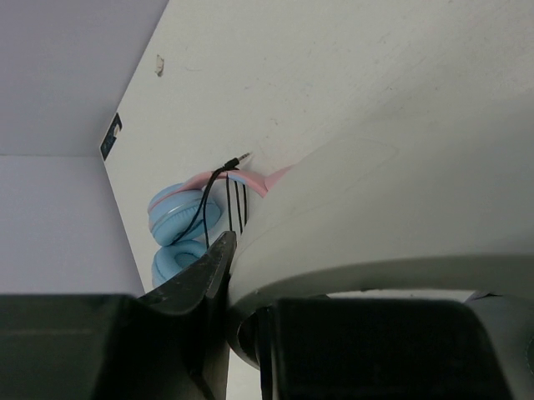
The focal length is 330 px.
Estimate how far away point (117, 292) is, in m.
0.564
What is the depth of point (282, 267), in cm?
6.6
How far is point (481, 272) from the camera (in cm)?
4.5
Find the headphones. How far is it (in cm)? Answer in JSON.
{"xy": [182, 208], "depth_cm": 35.2}
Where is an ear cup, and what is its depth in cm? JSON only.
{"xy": [173, 258], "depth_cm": 37.2}
